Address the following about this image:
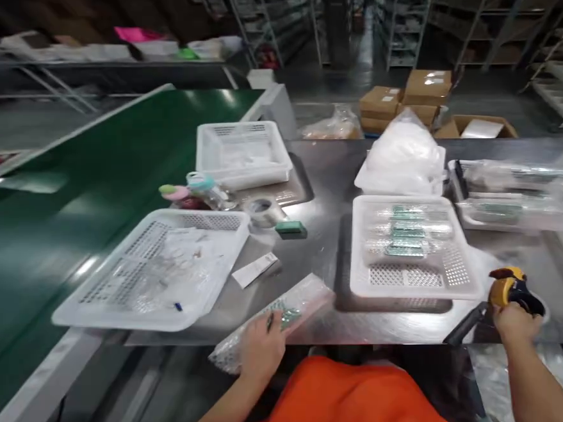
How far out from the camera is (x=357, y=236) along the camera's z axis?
1.745ft

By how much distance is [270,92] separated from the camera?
1602 millimetres

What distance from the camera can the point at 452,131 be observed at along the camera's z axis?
136.4cm

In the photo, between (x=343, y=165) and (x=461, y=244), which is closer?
(x=461, y=244)

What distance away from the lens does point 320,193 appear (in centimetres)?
86.5

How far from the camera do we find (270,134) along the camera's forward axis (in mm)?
1090

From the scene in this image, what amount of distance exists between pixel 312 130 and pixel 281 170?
106.3cm

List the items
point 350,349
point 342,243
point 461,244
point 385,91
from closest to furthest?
point 461,244, point 342,243, point 350,349, point 385,91

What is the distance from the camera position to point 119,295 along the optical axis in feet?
2.347

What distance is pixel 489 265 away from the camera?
0.443 m

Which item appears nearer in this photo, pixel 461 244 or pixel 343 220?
pixel 461 244

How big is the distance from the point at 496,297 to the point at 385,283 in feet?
0.985

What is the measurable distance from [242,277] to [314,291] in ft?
0.880

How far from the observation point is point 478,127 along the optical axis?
1.220m

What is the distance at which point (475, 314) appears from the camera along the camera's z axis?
37.7 cm

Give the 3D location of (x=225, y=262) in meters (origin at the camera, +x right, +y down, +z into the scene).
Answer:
(-0.146, 0.195, 0.668)

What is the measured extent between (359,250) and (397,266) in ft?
0.509

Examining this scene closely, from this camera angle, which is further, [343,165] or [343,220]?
[343,165]

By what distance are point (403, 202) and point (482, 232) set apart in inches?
14.17

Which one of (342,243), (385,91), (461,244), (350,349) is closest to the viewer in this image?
(461,244)

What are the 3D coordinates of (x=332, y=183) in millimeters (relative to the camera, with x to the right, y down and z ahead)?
(227, -171, 917)

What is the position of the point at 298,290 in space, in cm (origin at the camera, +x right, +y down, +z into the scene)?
(3.9, 24.8, 48.5)

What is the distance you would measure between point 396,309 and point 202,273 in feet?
1.881
